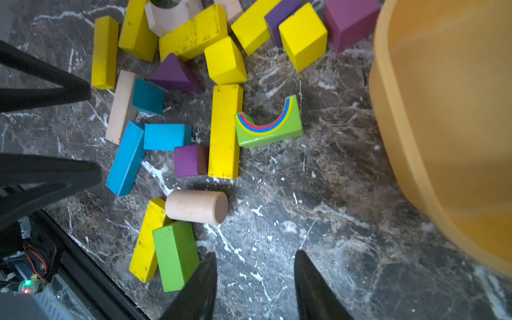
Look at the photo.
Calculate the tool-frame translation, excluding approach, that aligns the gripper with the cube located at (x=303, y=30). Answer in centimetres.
right: 4 / up: 11
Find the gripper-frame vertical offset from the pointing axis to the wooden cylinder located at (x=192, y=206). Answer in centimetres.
down: 3
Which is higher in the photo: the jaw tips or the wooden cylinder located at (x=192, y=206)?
The wooden cylinder located at (x=192, y=206).
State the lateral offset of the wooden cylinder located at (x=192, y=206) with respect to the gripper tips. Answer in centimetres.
left: 6
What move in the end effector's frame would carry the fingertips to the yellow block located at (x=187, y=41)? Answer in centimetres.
left: 8 / up: 11 / forward: 16
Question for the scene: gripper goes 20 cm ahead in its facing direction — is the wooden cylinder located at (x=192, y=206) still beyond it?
Nope.
